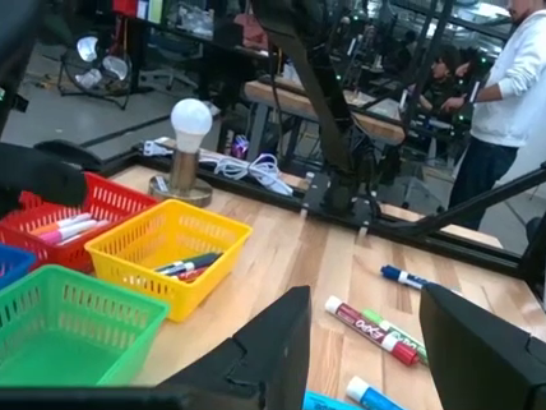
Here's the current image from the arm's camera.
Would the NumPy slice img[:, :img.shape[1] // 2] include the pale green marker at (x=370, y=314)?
no
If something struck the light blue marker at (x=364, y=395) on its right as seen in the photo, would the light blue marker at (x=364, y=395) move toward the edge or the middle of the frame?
the middle
